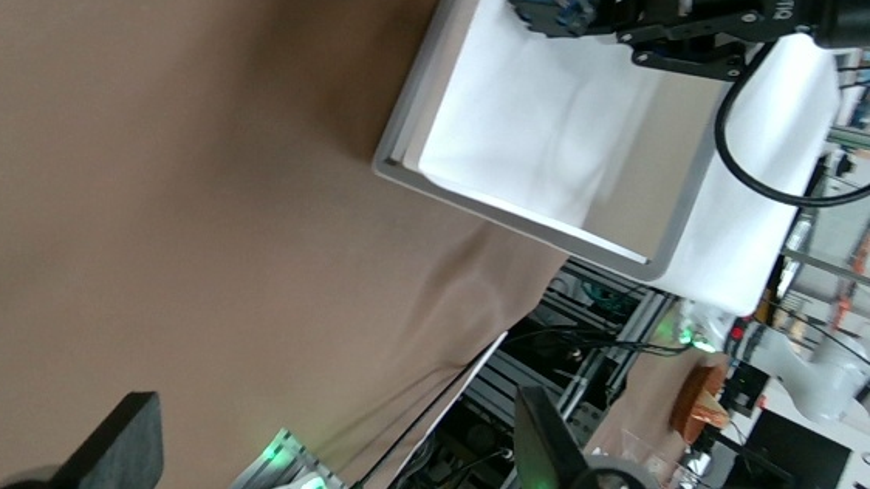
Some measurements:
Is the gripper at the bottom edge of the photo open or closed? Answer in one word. Open
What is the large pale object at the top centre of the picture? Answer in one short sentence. It is a white bin with a grey rim.
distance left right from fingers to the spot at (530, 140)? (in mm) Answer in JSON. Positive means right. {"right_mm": 105}
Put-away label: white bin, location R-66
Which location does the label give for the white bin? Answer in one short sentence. The label gives location R-66.
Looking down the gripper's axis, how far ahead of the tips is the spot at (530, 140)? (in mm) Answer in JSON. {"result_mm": 220}
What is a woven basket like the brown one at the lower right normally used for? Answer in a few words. Holding food or small items
